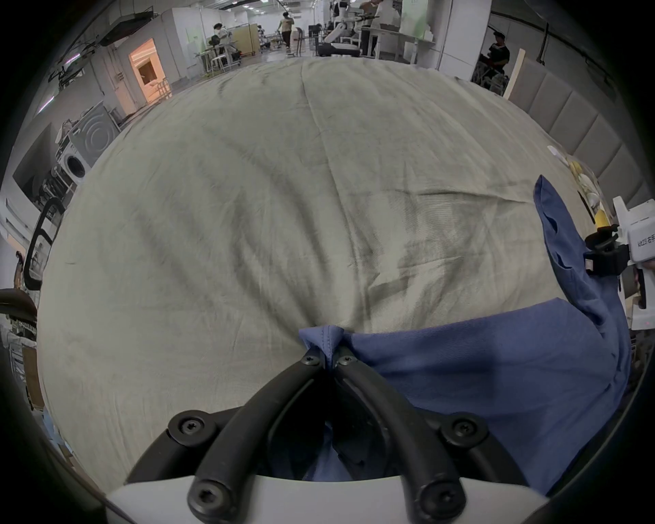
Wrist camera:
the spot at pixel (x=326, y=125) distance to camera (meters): 0.16
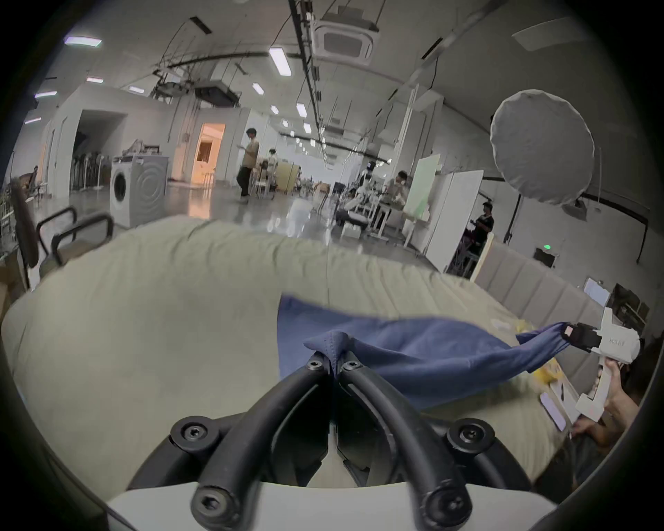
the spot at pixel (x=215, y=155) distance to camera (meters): 5.33
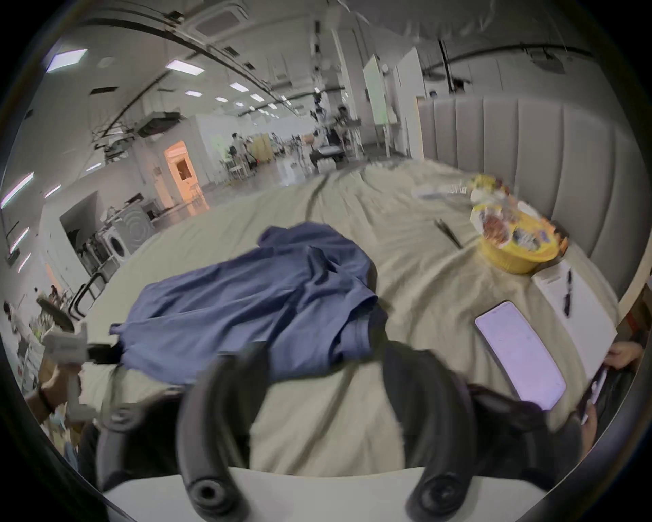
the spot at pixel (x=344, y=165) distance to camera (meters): 3.26
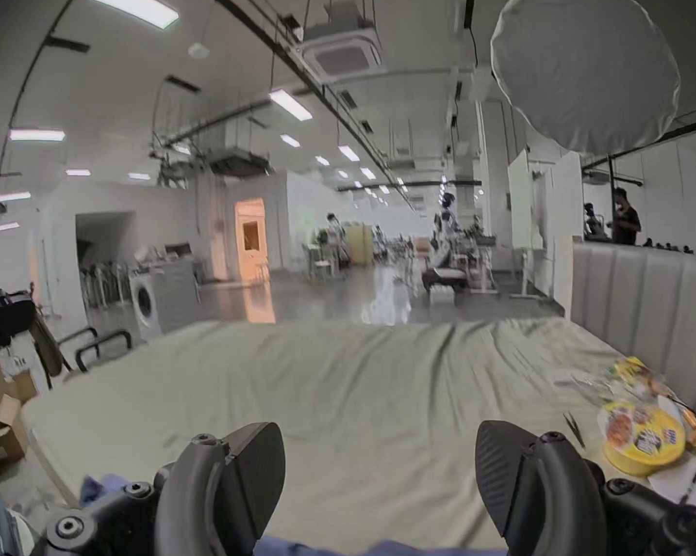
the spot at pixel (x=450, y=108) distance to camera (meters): 5.92
